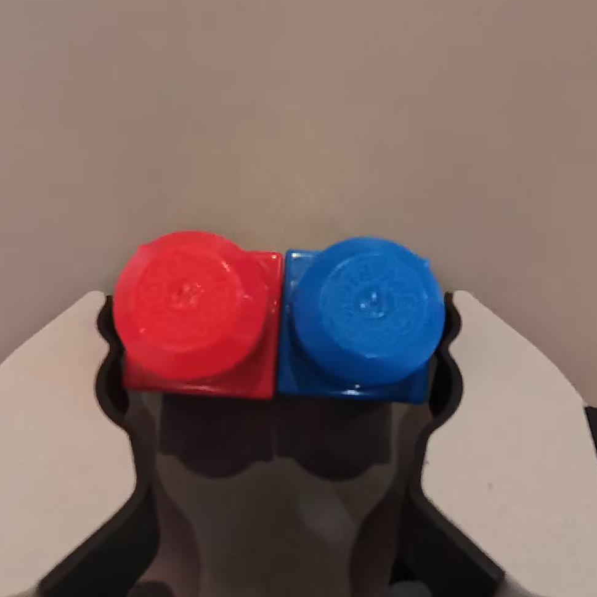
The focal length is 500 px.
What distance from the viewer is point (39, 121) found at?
15.3 cm

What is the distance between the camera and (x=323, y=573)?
0.128m

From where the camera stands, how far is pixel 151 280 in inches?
3.44

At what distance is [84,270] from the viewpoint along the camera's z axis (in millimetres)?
144

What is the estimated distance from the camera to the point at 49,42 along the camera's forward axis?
0.159 meters

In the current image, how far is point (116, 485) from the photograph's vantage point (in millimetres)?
70
